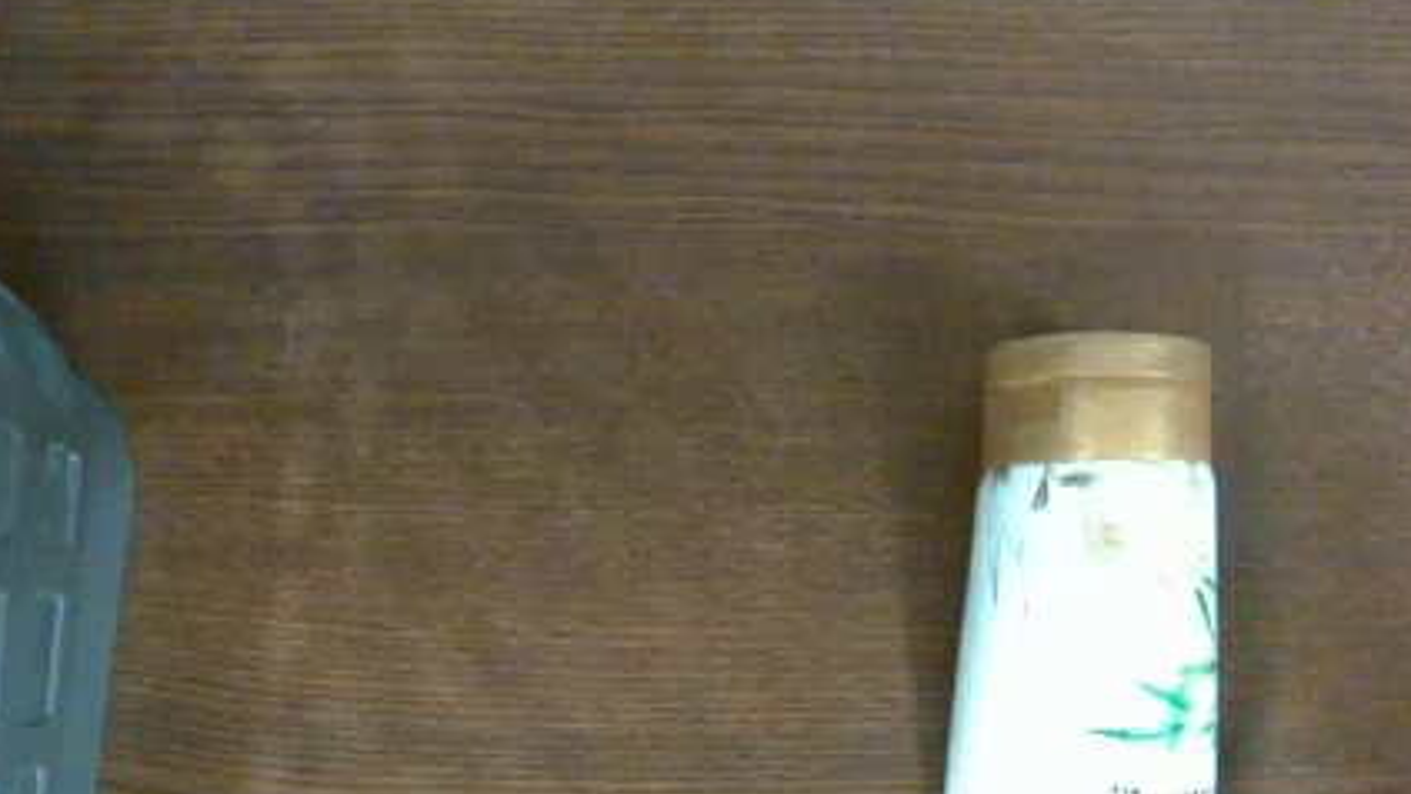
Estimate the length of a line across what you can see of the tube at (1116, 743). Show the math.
Actual size ≈ 5.5 cm
Edge pixels: (953, 742), (1216, 745)
Size in pixels = sqrt((1216 - 953)^2 + (745 - 742)^2) = 263 px
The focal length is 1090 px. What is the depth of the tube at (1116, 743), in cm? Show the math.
Distance from the camera = focal length * actual size / size in pixels = 1090 * 5.5 / 263 = 22.8 cm
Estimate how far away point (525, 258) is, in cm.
28.1
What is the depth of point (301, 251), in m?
0.284
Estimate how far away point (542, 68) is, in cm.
28.5
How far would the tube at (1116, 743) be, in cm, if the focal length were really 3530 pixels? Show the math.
Distance from the camera = focal length * actual size / size in pixels = 3530 * 5.5 / 263 = 73.8 cm
